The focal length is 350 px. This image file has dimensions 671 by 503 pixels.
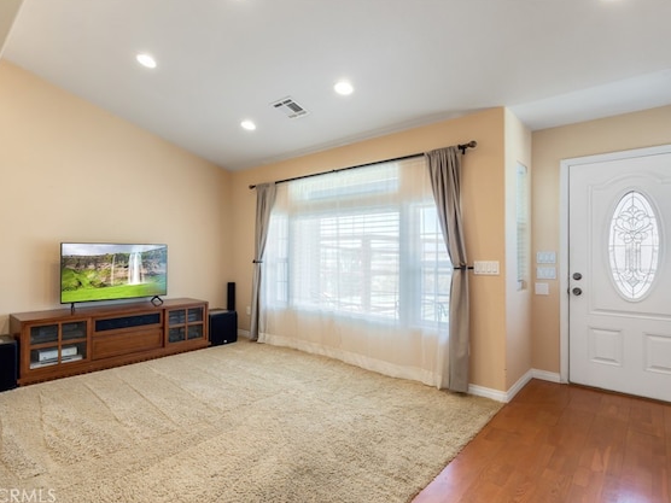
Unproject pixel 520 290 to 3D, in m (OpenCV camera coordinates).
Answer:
(1.81, 0.38, 3.54)

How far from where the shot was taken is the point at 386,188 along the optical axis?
383cm

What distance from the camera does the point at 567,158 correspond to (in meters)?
3.61

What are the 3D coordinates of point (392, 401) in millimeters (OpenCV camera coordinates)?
(487, 1281, 3053)

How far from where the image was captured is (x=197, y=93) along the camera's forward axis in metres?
3.63

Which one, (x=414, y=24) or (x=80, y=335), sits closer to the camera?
(x=414, y=24)

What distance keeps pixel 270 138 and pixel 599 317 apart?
3996 millimetres

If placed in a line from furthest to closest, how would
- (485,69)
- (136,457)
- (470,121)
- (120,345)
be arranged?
(120,345) → (470,121) → (485,69) → (136,457)

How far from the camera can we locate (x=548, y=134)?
3.73 meters

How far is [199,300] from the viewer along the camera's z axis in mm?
4874

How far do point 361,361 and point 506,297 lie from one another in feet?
5.52

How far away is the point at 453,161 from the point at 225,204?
3.76 meters

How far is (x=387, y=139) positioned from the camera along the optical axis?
3889mm

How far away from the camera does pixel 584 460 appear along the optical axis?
2242mm

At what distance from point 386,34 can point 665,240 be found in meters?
2.93

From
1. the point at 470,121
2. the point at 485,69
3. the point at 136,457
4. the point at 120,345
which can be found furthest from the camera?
the point at 120,345

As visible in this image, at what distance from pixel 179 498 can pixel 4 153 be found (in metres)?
4.00

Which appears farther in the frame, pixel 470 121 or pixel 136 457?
pixel 470 121

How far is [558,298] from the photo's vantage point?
3.65 m

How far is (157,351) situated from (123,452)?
2.28 m

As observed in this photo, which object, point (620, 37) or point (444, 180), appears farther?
point (444, 180)

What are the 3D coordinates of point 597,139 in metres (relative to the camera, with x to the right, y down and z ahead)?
(2.50, -1.07, 3.46)

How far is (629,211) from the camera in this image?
3313 mm
